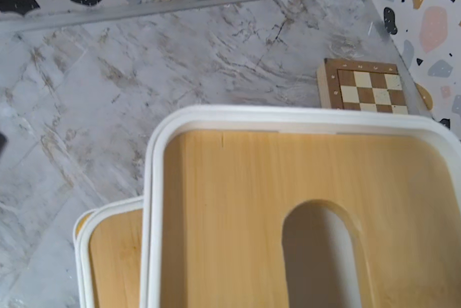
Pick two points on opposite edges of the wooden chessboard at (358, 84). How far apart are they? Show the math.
True span ≈ 12.7 cm
Opposite edges: (318, 82), (401, 88)
Span in the image = sqrt((401 - 318)^2 + (88 - 82)^2) = 83 px
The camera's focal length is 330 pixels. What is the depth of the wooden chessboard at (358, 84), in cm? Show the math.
Distance from the camera = focal length * true span / span in the image = 330 * 12.7 / 83 = 50.5 cm
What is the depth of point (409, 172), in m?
0.125
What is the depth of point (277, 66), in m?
0.515
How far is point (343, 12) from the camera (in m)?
0.578
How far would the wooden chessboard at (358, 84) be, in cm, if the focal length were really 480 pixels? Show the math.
Distance from the camera = focal length * true span / span in the image = 480 * 12.7 / 83 = 73.4 cm
